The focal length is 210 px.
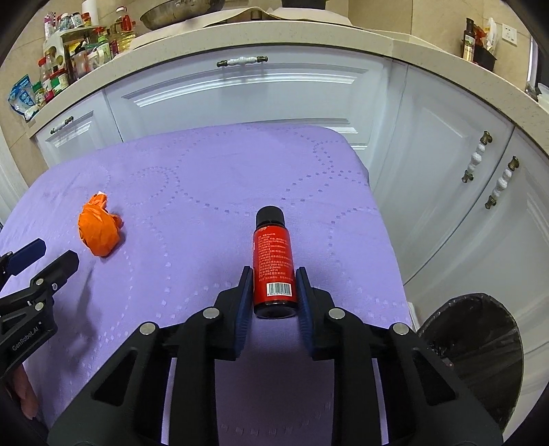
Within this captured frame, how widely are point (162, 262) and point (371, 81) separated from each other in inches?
25.38

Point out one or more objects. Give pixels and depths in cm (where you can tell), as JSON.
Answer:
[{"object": "purple table cloth", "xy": [206, 192], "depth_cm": 18.4}, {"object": "black trash bin", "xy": [480, 354]}, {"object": "small red bottle", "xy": [273, 262], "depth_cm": 11.4}]

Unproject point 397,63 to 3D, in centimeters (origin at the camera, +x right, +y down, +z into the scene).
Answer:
(34.0, -44.1, 39.0)

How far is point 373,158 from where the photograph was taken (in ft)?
2.211

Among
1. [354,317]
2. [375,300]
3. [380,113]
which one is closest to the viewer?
[354,317]

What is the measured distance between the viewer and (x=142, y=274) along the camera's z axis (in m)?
0.131

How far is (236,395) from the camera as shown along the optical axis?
8.1 cm

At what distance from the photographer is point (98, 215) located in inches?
5.00

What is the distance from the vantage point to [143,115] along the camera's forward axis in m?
0.447

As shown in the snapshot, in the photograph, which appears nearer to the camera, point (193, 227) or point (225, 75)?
point (193, 227)

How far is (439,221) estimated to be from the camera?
15.89 inches

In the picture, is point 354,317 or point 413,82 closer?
point 354,317

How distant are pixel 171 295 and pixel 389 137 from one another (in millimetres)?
685

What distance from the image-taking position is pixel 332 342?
67mm

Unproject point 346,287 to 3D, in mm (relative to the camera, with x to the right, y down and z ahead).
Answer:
(44, 41, 123)

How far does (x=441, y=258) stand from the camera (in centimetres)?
40.3

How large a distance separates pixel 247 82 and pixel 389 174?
0.506 metres

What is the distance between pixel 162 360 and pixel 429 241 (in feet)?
1.941
